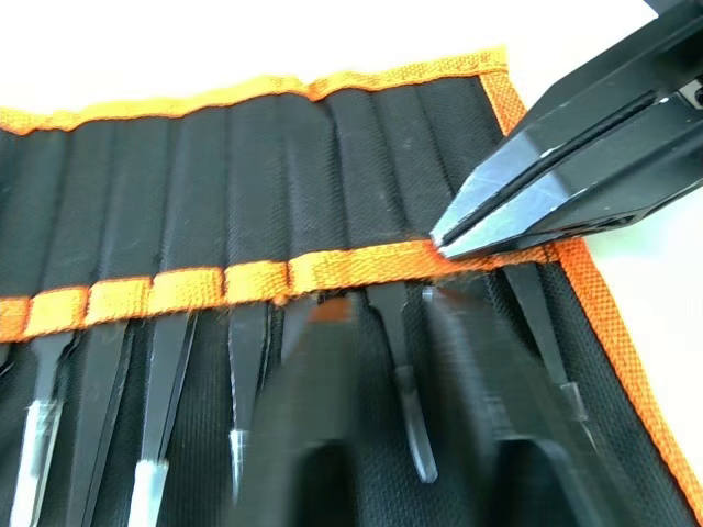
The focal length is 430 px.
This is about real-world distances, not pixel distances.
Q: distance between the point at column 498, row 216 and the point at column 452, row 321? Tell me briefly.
Roughly 3.3 cm.
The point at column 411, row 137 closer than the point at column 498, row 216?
No.
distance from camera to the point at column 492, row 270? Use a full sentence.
The camera is 10.5 cm from the point at column 492, row 270.
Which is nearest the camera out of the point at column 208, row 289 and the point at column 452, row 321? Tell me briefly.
the point at column 452, row 321
